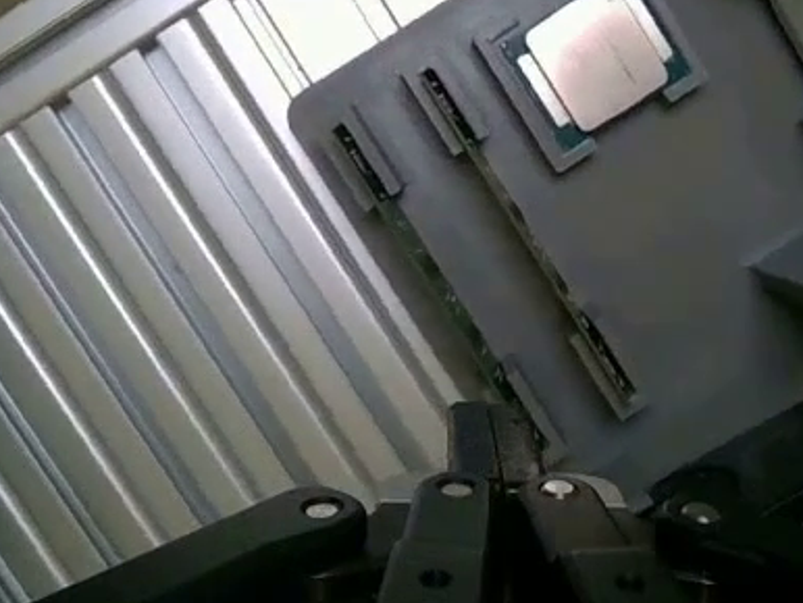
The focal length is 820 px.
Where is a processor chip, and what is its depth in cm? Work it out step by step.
Position in the image: (596, 55)
Opposite edges: (570, 3), (634, 105)
Span in pixels = √((634 − 570)² + (105 − 3)²) = 120 px
Real span ≈ 4.2 cm
Distance from the camera = focal length × real span / span in pixels = 820 × 4.2 / 120 = 28.7 cm
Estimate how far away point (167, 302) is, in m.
0.315
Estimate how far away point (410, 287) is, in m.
0.310
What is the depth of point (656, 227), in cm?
30.5
